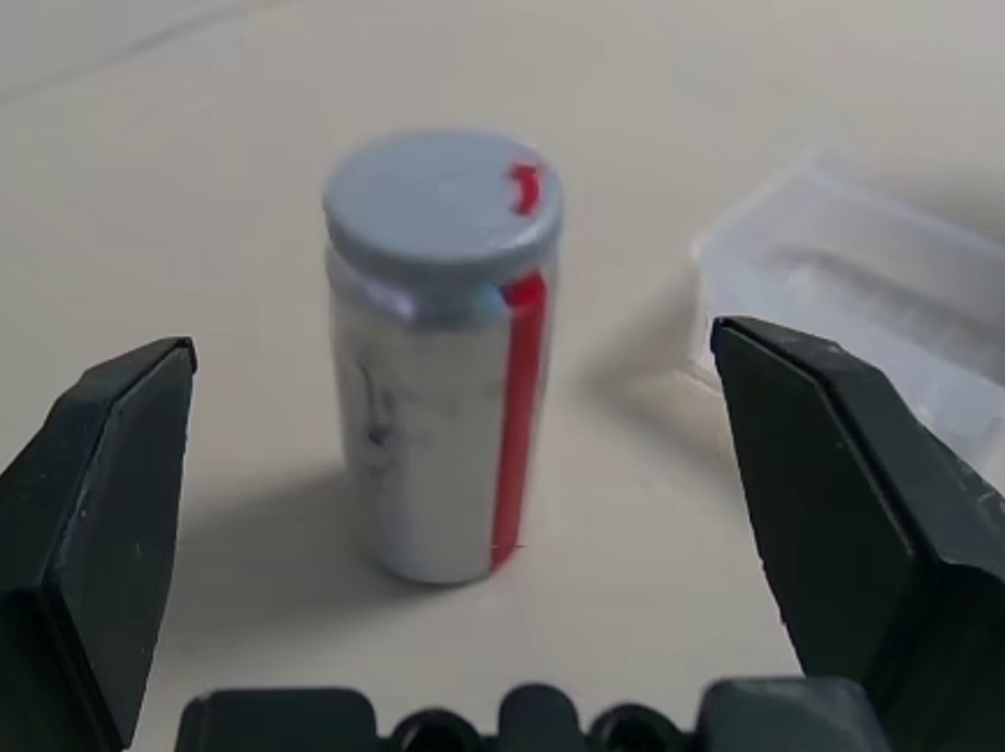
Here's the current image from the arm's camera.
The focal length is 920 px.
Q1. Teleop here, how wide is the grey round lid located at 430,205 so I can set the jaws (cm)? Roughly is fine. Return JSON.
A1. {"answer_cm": 5}

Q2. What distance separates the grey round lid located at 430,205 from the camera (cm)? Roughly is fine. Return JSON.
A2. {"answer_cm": 18}

